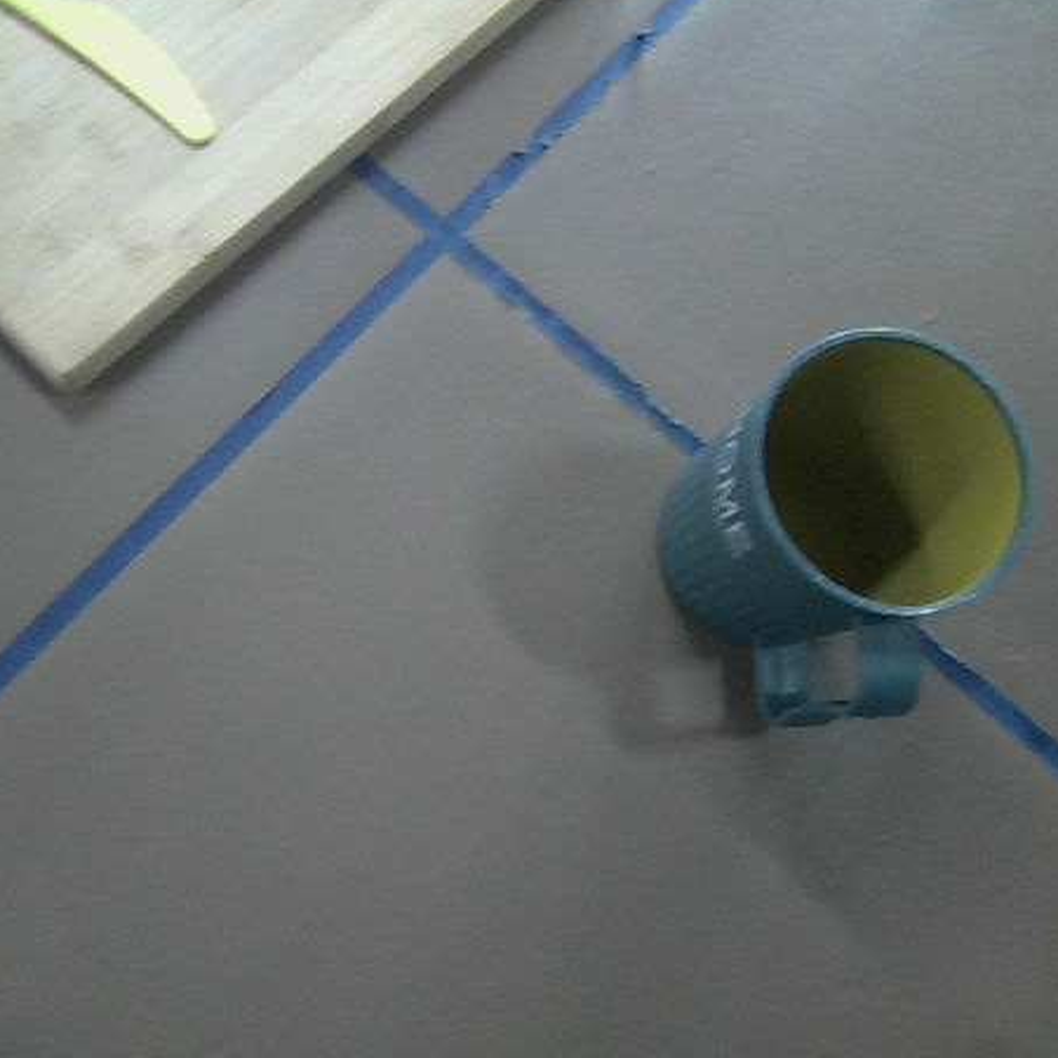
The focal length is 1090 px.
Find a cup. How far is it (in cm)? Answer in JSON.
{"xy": [871, 447], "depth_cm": 37.4}
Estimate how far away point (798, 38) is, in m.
0.464
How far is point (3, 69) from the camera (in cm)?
41.2
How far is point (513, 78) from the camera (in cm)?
44.8
